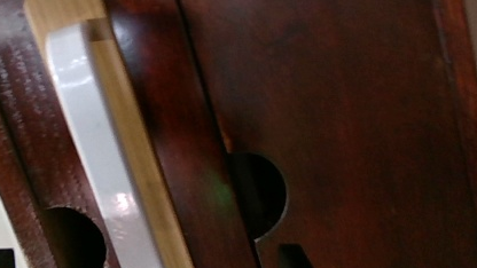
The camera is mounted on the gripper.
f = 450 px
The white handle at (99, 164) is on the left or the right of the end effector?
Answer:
Left
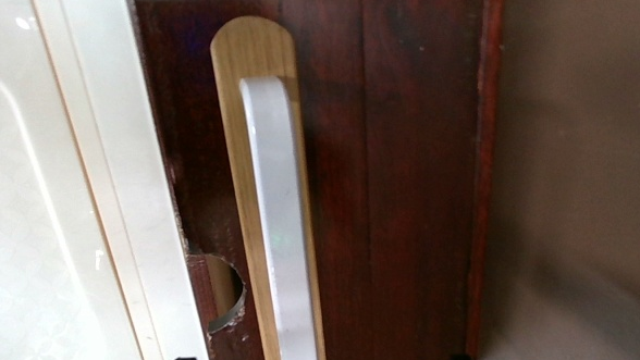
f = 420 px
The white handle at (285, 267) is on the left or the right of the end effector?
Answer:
Left
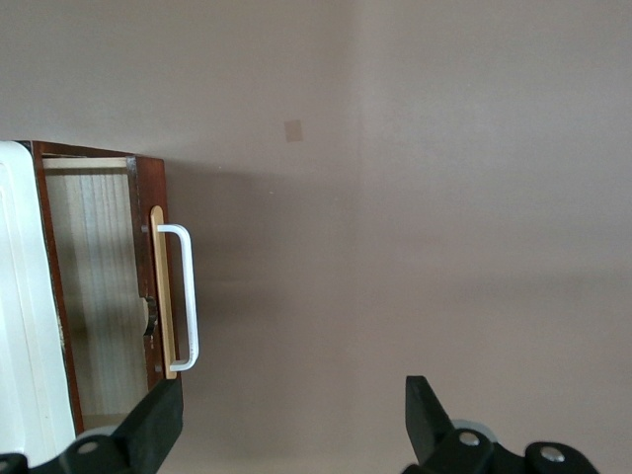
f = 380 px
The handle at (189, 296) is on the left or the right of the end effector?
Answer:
Left
